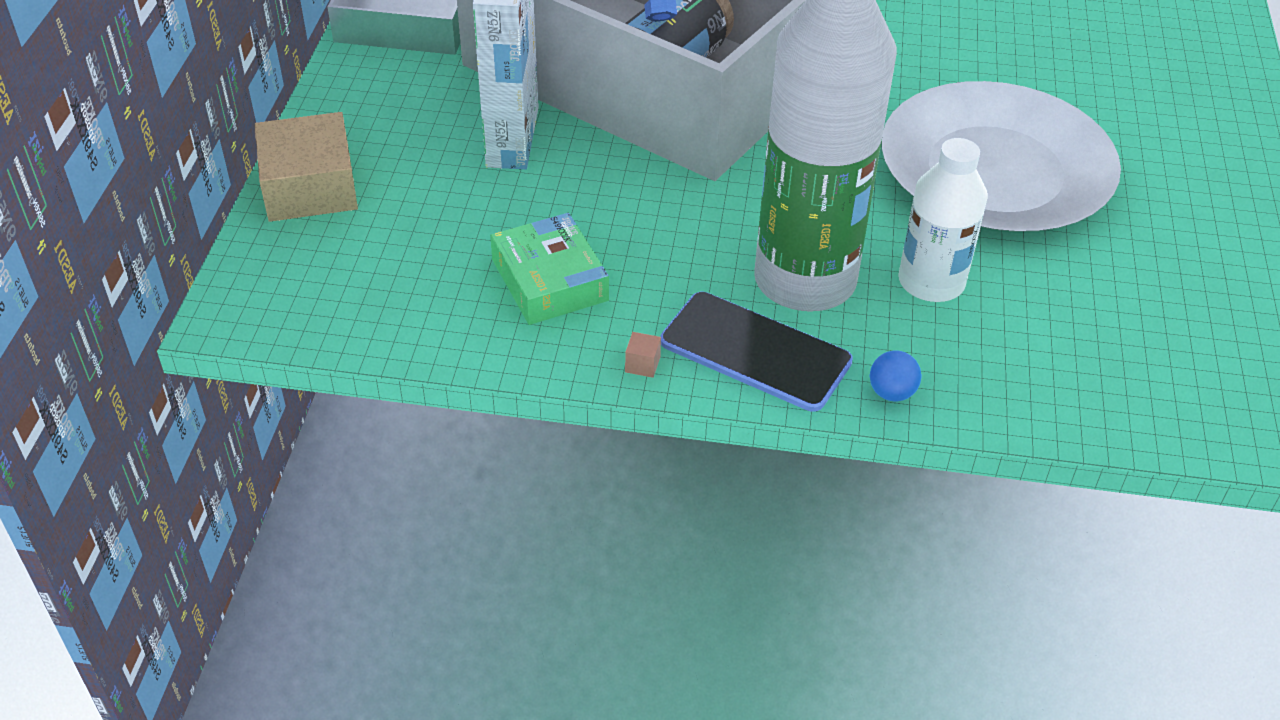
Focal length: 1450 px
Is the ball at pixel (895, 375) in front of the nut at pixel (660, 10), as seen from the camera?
yes
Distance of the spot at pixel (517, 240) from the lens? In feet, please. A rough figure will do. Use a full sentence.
As far as I can tell, the spot at pixel (517, 240) is 4 feet from the camera.
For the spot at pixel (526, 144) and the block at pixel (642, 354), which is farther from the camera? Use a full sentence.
Between the spot at pixel (526, 144) and the block at pixel (642, 354), the one lying at greater depth is the spot at pixel (526, 144).
